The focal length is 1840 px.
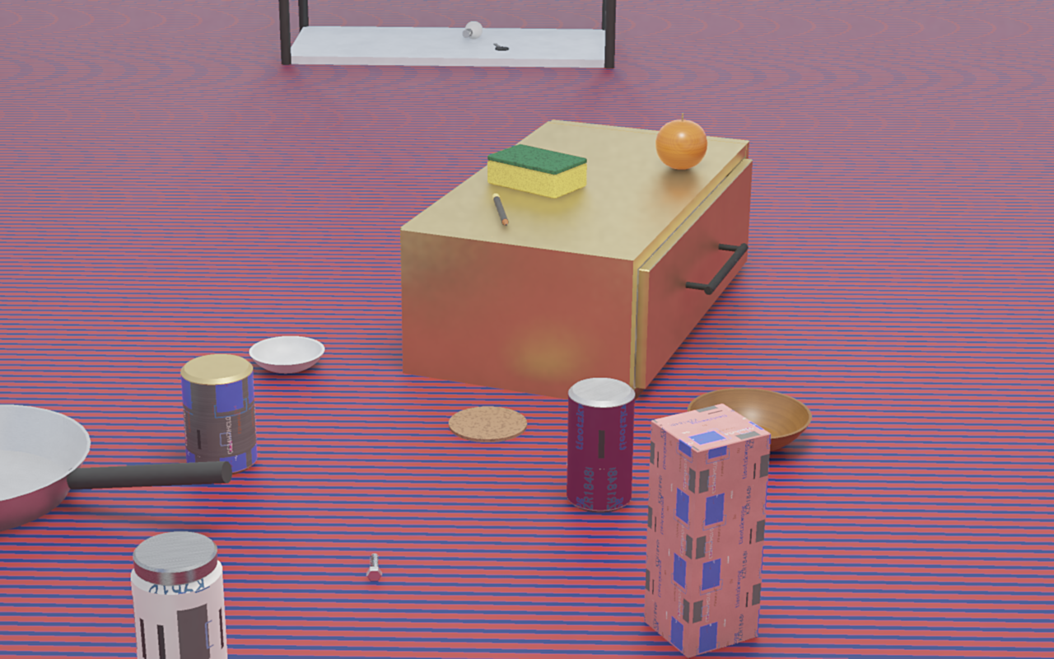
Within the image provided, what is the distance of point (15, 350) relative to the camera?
7.307ft

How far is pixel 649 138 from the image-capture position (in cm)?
246.7

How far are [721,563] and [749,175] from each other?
96.2cm

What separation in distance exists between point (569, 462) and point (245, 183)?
1.183 metres

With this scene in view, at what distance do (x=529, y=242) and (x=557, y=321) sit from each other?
0.311 ft

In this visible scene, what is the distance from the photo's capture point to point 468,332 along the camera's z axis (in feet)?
6.956

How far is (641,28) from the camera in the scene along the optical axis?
390.9cm

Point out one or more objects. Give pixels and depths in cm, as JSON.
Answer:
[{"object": "can", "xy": [219, 411], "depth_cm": 188.4}]

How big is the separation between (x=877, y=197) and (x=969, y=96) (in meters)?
0.676

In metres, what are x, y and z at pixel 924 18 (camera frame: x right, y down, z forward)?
(0.868, -0.679, 4.022)

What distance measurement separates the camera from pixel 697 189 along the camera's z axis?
88.85 inches

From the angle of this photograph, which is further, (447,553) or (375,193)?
(375,193)

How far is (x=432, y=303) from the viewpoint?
6.967ft

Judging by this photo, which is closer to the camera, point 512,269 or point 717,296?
point 512,269

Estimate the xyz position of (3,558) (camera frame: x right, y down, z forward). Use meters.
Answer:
(-0.497, 0.218, 1.748)

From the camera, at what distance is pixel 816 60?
365.0 cm

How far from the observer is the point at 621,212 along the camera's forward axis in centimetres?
217.0

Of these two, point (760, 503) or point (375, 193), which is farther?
point (375, 193)
